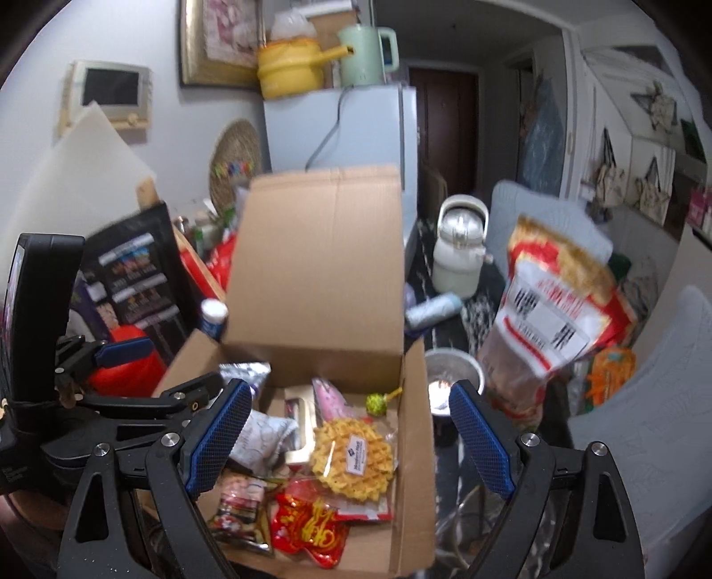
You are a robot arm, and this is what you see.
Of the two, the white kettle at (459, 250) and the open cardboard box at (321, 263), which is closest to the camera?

The open cardboard box.

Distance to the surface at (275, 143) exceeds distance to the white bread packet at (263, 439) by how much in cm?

Approx. 56.7 centimeters.

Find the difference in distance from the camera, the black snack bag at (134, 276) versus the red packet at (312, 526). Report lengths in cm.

Approx. 7.7 centimeters.

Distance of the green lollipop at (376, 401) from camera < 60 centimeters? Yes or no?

Yes.

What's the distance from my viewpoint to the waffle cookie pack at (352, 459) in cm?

Approx. 22.0 centimeters.

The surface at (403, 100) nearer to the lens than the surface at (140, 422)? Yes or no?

No.

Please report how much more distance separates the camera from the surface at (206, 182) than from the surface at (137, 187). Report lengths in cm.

Approx. 39.2 centimeters.

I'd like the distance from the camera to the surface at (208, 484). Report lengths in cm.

Approx. 7.1 centimeters.

